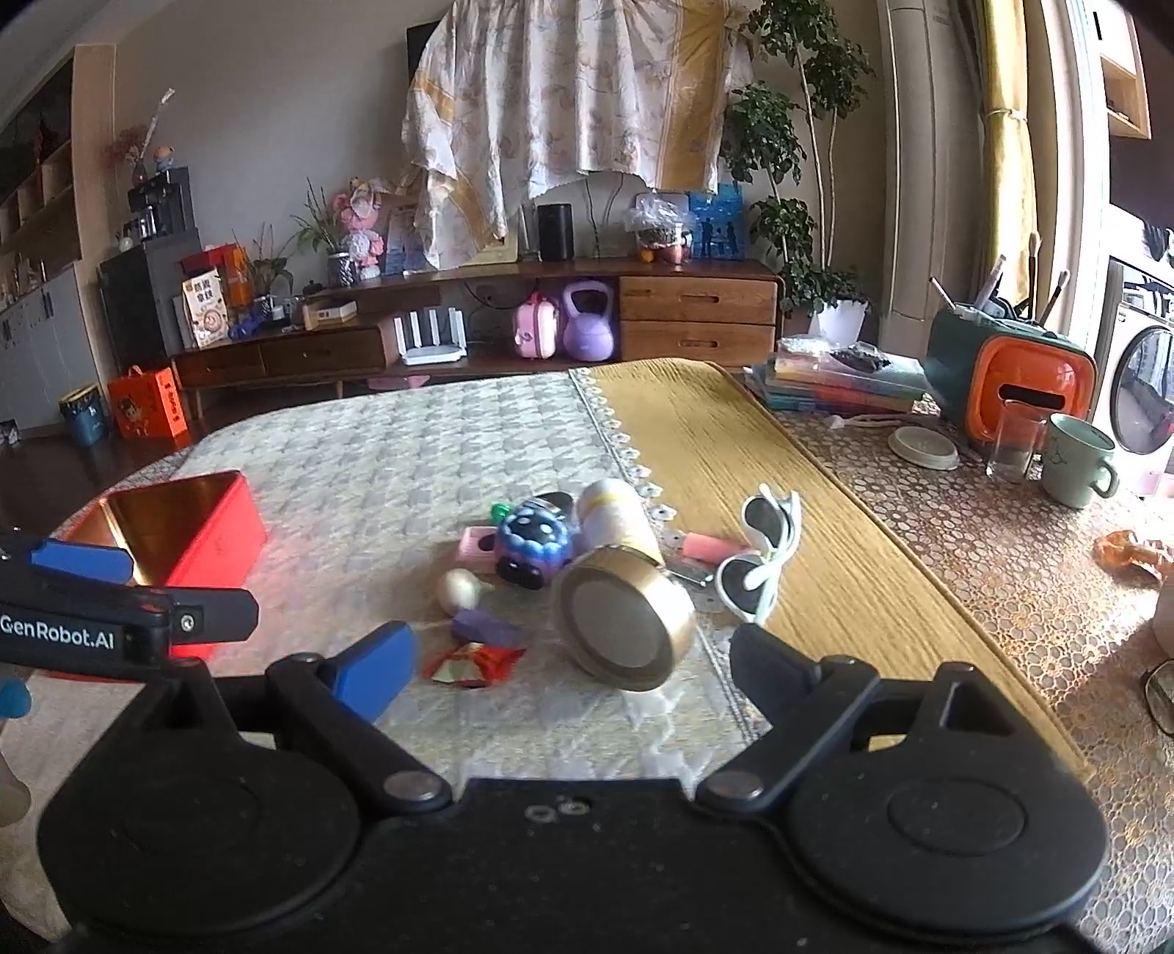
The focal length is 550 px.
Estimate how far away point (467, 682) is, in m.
0.278
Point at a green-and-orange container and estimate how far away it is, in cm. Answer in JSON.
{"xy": [1013, 390], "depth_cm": 43.5}
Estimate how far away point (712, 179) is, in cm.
148.9
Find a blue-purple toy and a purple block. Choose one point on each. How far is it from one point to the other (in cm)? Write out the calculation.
Blue-purple toy: pixel (533, 547), depth: about 32.6 cm
Purple block: pixel (489, 628), depth: about 30.4 cm
Difference in the image plane: about 5.1 cm
Depth difference = 32.6 - 30.4 = 2.2 cm
Distance = sqrt(difference in the image plane^2 + depth difference^2) = sqrt(5.1^2 + 2.2^2) = 5.6 cm
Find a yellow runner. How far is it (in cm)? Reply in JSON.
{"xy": [705, 456], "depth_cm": 50.1}
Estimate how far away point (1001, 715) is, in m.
0.065
